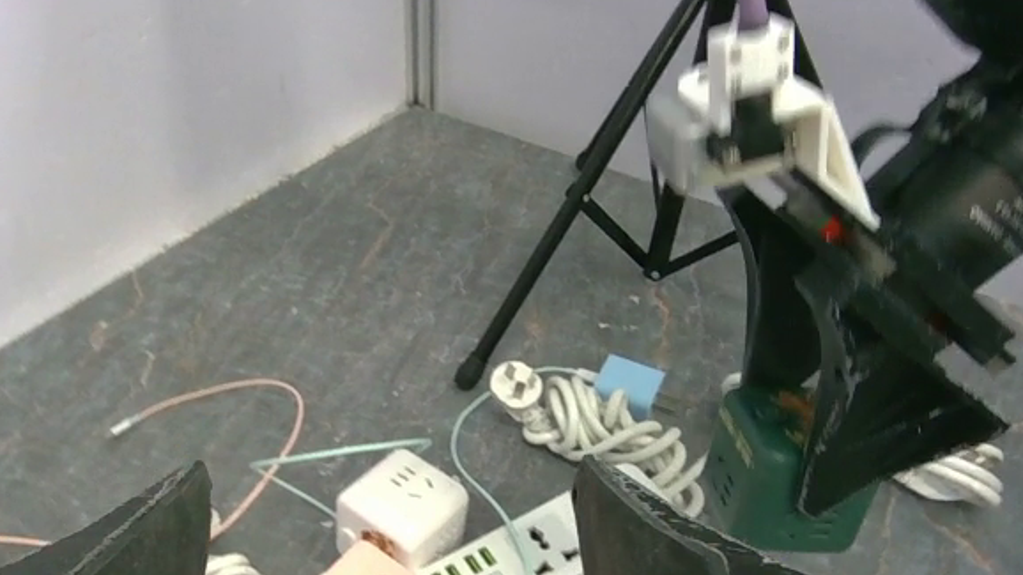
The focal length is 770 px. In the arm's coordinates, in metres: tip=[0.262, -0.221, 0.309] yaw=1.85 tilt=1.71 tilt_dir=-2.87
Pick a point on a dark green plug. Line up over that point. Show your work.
Dark green plug: pixel (754, 455)
Going straight down, the gripper lands: below the picture
Error right in the picture ≈ 0.142 m
Error up in the picture ≈ 0.121 m
Picture right, in the arm's axes = (cos(yaw), sin(yaw)) = (cos(1.85), sin(1.85)) = (-0.276, 0.961)
Picture up, in the arm's axes = (-sin(yaw), cos(yaw)) = (-0.961, -0.276)
Move = error right × picture right + error up × picture up = 0.142 × (-0.276, 0.961) + 0.121 × (-0.961, -0.276) = (-0.155, 0.103) m
Target = tip + move = (0.262, -0.221) + (-0.155, 0.103) = (0.107, -0.118) m
Length of the move = √((-0.155)² + 0.103²) = 0.186 m
Lined up before moving (within 0.02 m)? 0.186 ≥ 0.02, so no
